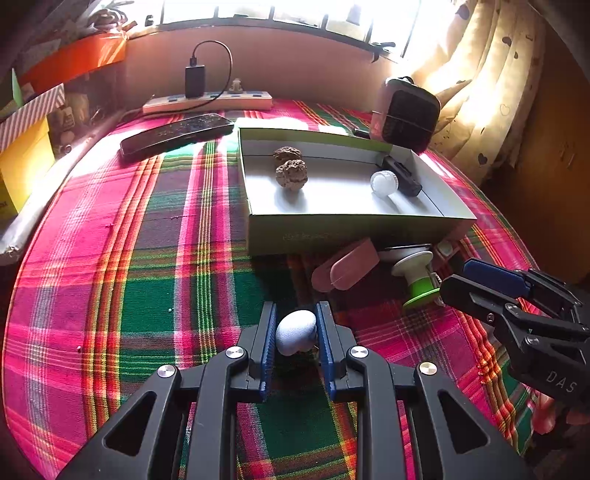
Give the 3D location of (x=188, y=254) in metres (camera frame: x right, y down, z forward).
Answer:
(-0.073, 0.003, 0.144)

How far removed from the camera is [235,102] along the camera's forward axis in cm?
35.2

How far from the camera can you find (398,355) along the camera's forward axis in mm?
124

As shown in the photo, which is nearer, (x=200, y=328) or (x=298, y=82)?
(x=200, y=328)

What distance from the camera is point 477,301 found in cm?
9.3

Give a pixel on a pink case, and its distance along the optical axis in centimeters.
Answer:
[347,270], 13.2 centimeters

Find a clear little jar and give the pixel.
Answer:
(384, 183)

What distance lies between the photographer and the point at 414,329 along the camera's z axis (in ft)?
0.451

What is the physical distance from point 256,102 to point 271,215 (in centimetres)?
35.9

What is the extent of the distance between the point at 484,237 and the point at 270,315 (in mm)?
319

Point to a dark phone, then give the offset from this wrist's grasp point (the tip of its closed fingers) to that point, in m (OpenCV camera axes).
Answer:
[177, 135], offset (-0.151, -0.183, 0.106)

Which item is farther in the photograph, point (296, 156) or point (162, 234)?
point (296, 156)

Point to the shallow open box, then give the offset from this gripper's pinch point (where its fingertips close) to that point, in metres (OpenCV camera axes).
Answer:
(350, 236), offset (0.040, -0.045, 0.028)

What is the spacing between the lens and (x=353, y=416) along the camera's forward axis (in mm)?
96

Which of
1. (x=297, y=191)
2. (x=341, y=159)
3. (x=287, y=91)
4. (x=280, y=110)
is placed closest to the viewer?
(x=297, y=191)

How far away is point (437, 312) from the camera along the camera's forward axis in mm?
150

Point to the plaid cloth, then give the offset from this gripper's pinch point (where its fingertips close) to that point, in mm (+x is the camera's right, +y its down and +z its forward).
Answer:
[155, 259], offset (-97, -29, 6)

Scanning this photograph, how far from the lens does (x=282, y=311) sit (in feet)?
0.434

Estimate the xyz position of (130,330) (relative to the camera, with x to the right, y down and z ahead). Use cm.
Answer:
(-9.7, 4.7, 10.2)

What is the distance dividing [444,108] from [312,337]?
2.520 ft

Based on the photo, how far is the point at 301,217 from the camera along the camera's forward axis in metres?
0.133

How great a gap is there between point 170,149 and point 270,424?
29.1 cm

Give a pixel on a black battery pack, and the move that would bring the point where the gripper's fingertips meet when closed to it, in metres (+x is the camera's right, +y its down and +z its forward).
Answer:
[402, 175], offset (0.131, -0.126, 0.113)
